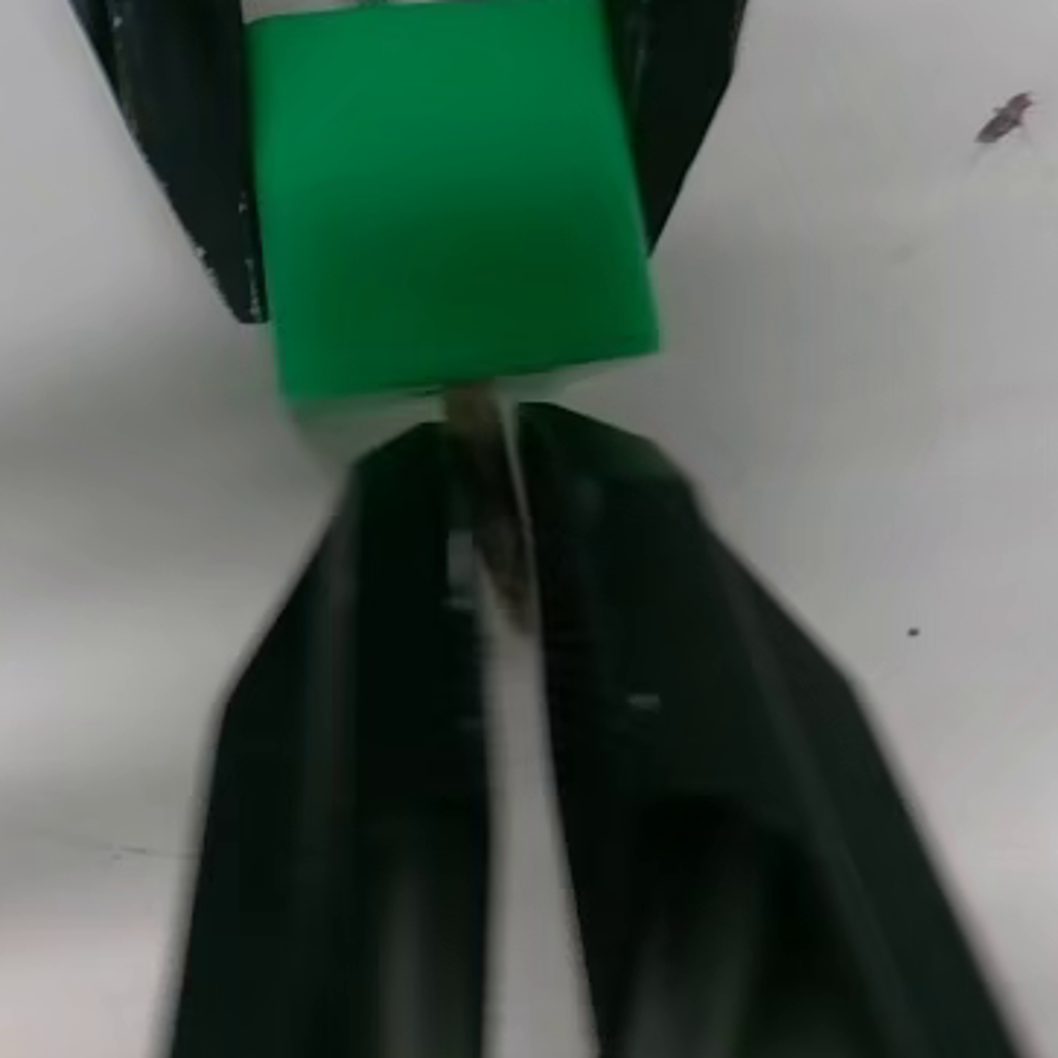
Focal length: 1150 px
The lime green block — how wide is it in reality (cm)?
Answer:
2.8
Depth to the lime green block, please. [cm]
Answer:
8.4
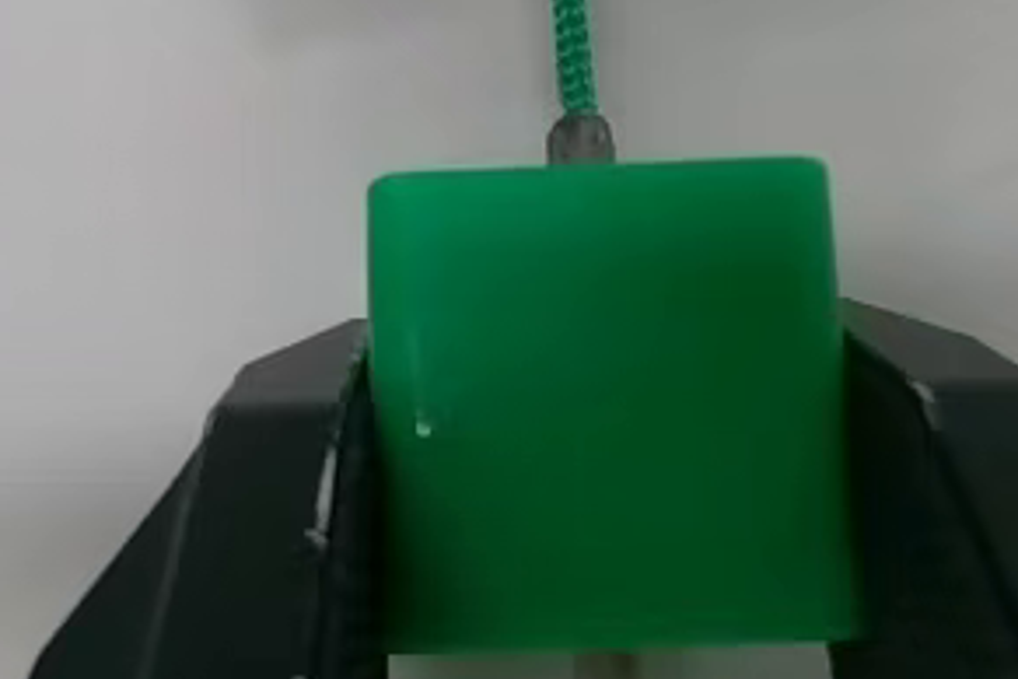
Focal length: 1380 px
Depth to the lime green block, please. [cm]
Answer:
8.1
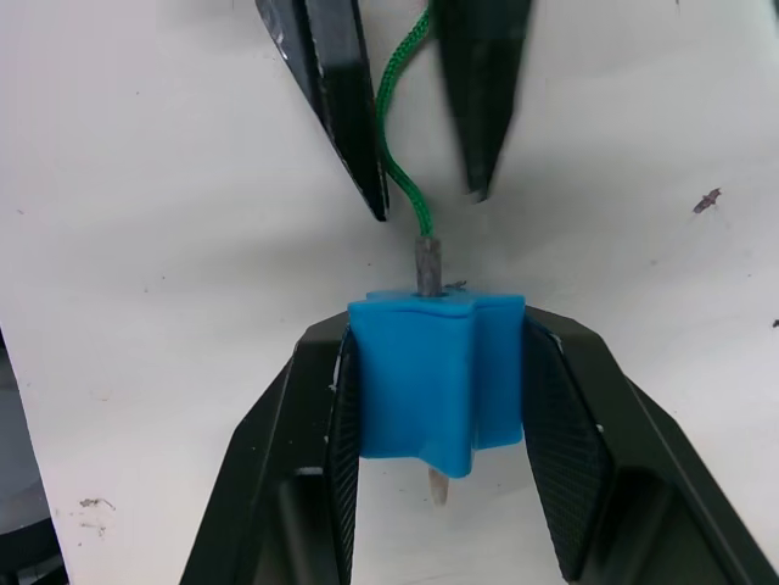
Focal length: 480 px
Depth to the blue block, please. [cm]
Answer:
7.9
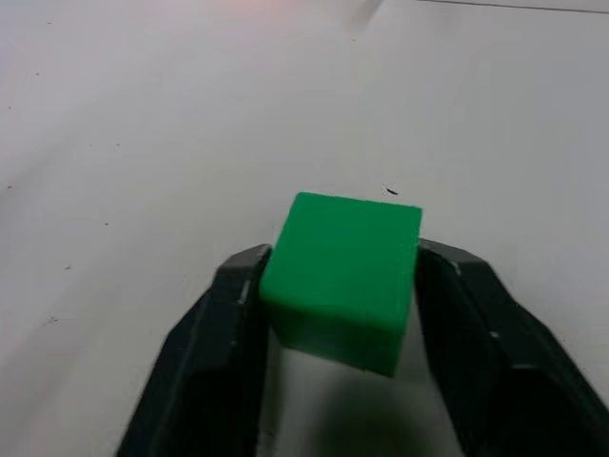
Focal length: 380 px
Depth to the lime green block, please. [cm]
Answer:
7.3
